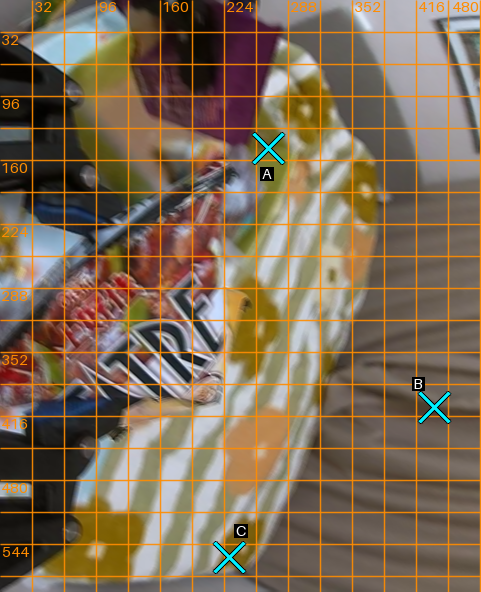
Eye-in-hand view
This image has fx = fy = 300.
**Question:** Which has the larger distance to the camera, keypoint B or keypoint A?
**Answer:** keypoint B

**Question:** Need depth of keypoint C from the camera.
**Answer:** ~719 mm

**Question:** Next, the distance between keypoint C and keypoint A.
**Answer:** ~1157 mm

